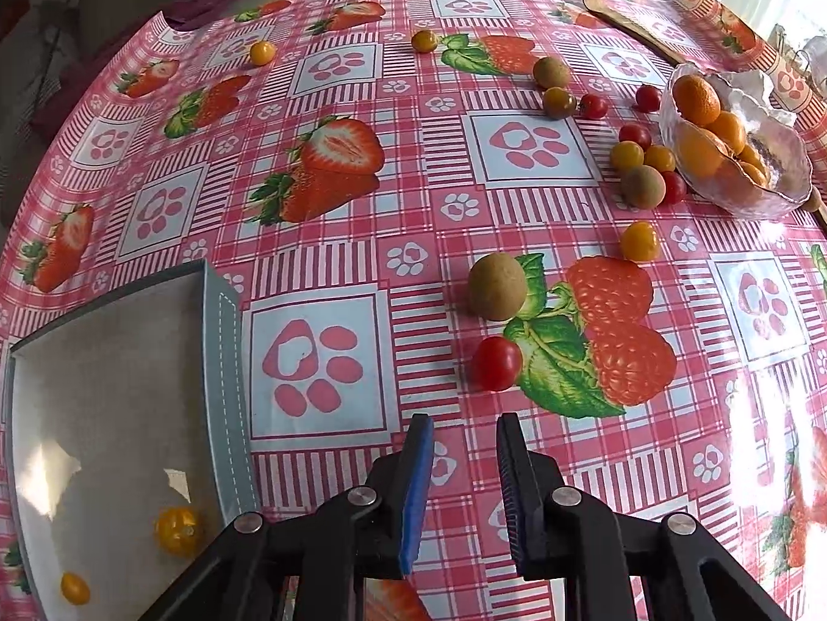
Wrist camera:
In reality, the red cherry tomato at (x=496, y=364) is 1.9 cm wide.
The segment joining the grey tray at (x=221, y=375) and the brown round fruit at (x=498, y=294) has a length of 11.7 cm.
